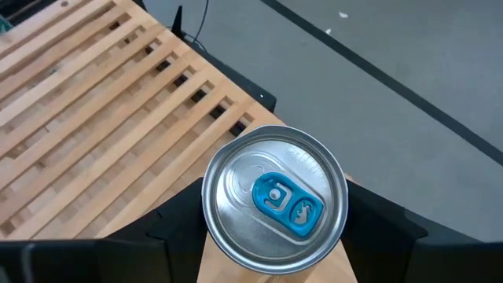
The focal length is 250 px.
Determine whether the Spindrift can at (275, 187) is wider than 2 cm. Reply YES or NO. YES
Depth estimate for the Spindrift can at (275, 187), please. 0.085 m
